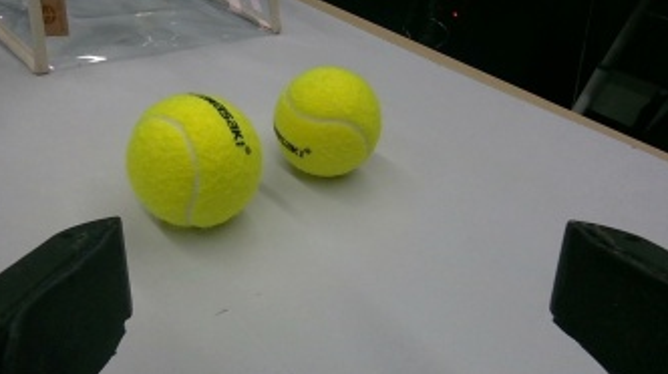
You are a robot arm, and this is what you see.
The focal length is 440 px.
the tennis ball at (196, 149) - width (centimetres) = 6.1
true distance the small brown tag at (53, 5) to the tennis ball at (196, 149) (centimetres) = 22.2
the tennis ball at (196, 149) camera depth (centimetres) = 19.1
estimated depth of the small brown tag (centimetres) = 31.7
